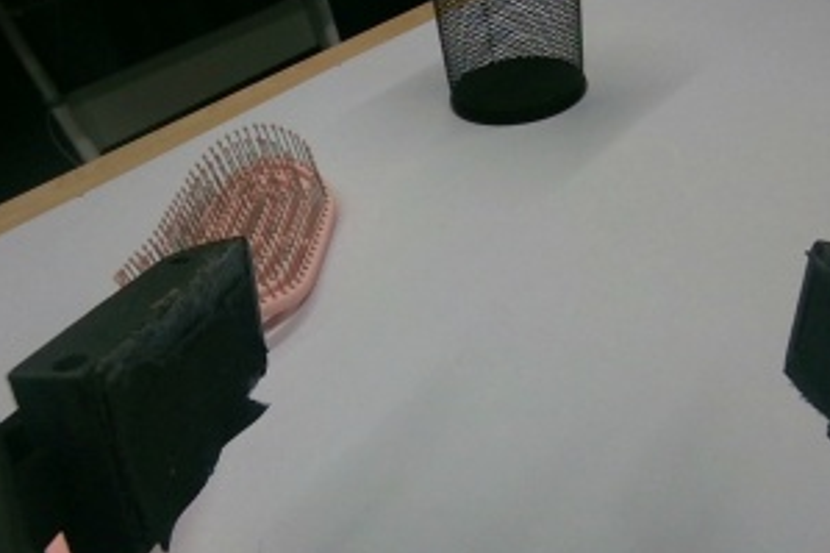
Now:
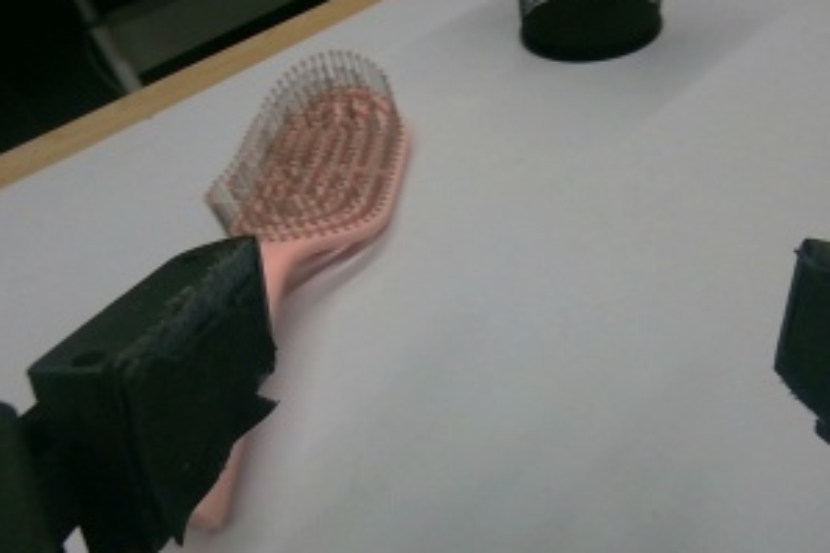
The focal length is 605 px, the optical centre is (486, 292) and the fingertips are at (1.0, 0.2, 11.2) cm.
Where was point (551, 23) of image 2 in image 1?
[479, 89]
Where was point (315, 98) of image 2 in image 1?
[239, 171]
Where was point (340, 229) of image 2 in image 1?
[264, 298]
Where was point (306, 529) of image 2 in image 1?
out of view
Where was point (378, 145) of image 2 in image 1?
[303, 215]
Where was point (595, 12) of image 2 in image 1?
[521, 77]
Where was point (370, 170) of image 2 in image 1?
[294, 240]
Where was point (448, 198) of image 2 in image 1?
[373, 264]
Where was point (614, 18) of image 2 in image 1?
[540, 81]
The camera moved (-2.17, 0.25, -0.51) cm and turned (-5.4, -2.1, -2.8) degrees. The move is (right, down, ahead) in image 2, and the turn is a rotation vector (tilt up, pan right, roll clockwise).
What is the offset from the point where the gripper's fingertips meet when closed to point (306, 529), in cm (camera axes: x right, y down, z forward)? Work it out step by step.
Match in image 1: out of view, so can't triangulate
Estimated depth ≈ 16.9 cm
Right of the camera = (x − centre x) × depth / focal length = (306 − 486) × 16.9 / 605 = -5.0 cm
Down from the camera = (y − centre y) × depth / focal length = (529 − 292) × 16.9 / 605 = 6.6 cm
Offset = (right, down, depth) − fingertips = (-5.0, 6.6, 16.9) − (1.0, 0.2, 11.2) = (-6.0, 6.4, 5.7) cm
Between the fingers? no
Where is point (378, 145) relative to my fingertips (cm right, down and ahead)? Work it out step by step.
Match in image 1: (303, 215)
Lens distortion: small
Without the rotation = (303, 215) rotated by (5.4, 2.1, 2.8) degrees = (329, 149)
Parallax in x = 329 − 378 = -49 px
Pixels from centre = 329 − 486 = -157 px
Depth = (focal length × move right − pixels from centre × move ahead) / parallax = (605 × (-2.17) − (-157) × (-0.51)) / (-49) = (-1312.85 − 80.07) / (-49) = -1392.92 / (-49) = 28.4 cm
Right of the camera = (x − centre x) × depth / focal length = (378 − 486) × 28.4 / 605 = -5.1 cm
Down from the camera = (y − centre y) × depth / focal length = (145 − 292) × 28.4 / 605 = -6.9 cm
Offset = (right, down, depth) − fingertips = (-5.1, -6.9, 28.4) − (1.0, 0.2, 11.2) = (-6.1, -7.1, 17.2) cm
Between the fingers? no
